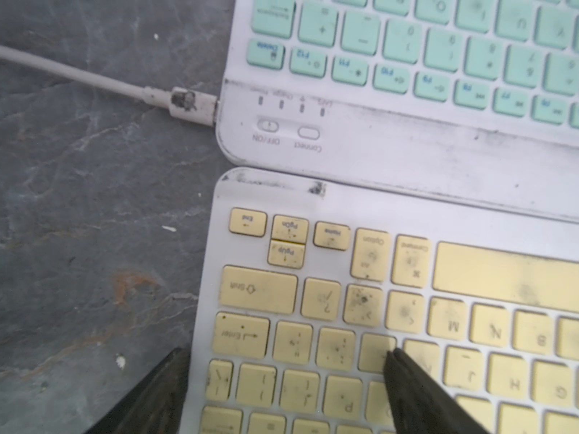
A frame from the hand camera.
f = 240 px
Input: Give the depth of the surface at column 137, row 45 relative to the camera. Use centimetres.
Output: 10cm
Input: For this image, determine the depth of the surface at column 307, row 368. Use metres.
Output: 0.09m
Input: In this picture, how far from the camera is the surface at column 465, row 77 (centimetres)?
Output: 10cm
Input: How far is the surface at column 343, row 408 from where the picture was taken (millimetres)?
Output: 94mm
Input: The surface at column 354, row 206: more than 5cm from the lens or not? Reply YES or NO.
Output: YES
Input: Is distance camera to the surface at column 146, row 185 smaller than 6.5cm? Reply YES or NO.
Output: NO
